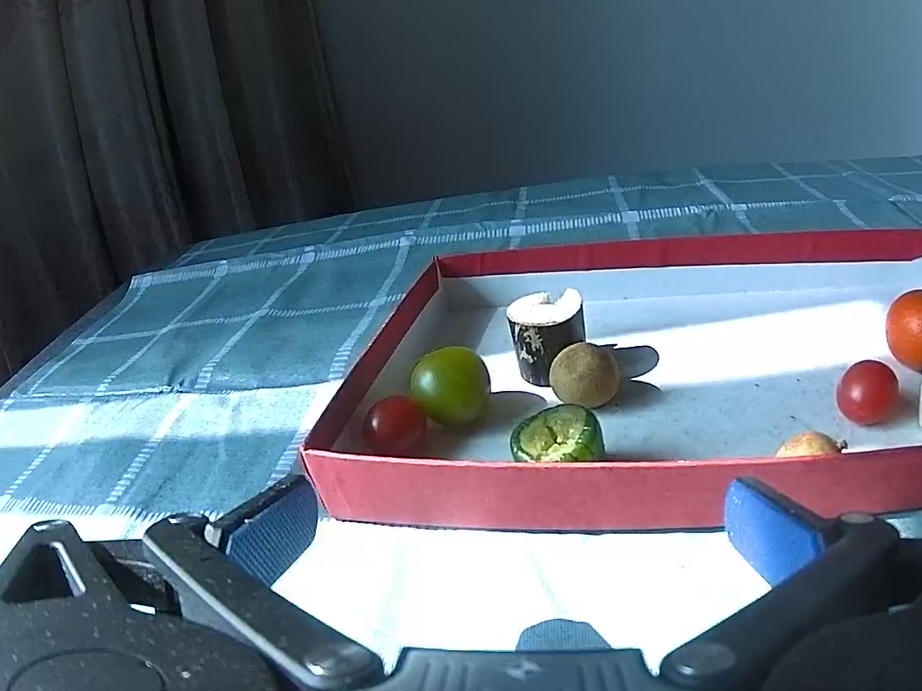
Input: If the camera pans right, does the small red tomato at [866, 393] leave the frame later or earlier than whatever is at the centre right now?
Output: Later
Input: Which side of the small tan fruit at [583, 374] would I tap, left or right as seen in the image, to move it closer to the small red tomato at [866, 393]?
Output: Left
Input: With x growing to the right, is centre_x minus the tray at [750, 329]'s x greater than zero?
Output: No
